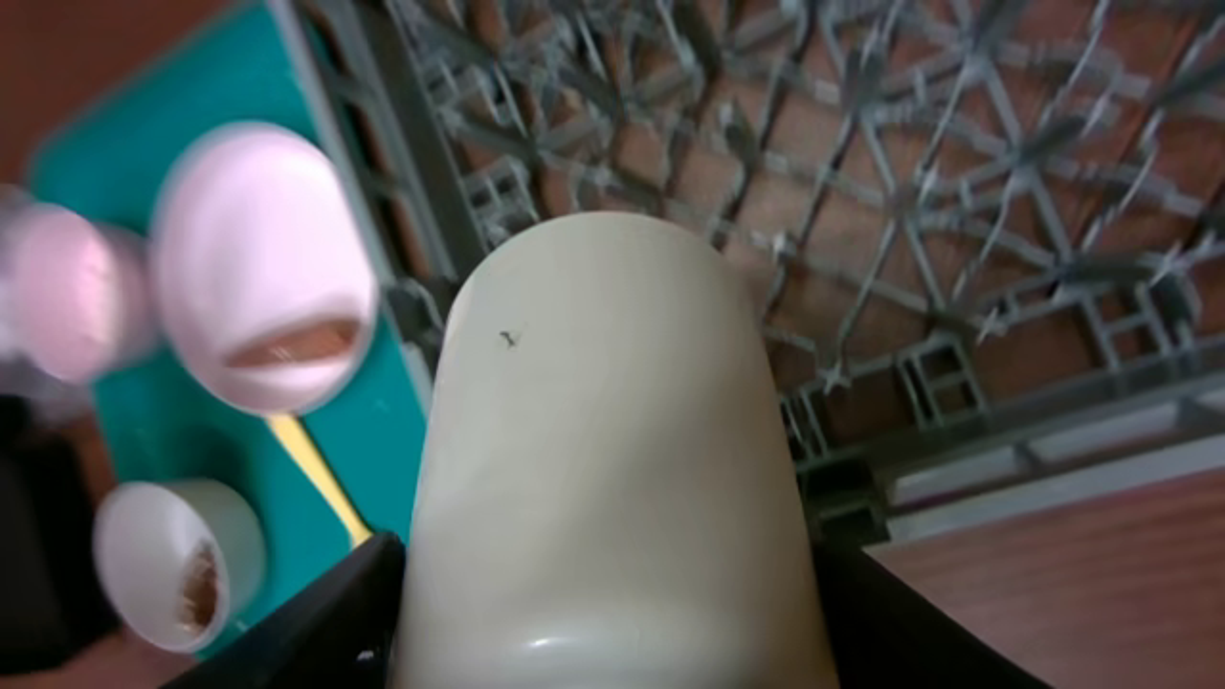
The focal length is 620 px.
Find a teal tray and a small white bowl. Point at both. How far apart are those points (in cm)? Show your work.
Teal tray: at (222, 83), depth ≈ 42.0 cm
Small white bowl: at (159, 517), depth ≈ 45.0 cm
Gap in the image plane ≈ 31.3 cm
Depth gap = 45.0 - 42.0 = 3.0 cm
Distance = √(gap in the image plane² + depth gap²) = √(31.3² + 3.0²) = 31.4 cm
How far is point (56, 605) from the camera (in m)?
0.47
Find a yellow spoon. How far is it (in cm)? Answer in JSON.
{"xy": [288, 429], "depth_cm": 42.6}
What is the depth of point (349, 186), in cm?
27.4
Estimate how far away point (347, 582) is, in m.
0.08
